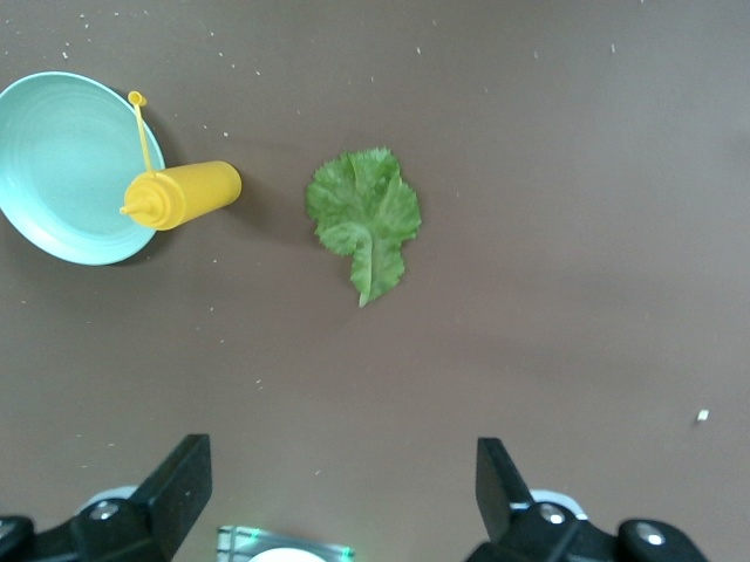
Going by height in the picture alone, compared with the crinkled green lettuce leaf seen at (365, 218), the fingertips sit lower.
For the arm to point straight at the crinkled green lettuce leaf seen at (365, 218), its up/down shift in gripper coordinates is 9 centimeters up.
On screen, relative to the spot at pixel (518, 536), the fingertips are higher.
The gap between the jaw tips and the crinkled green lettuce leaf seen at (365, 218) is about 35 centimeters.
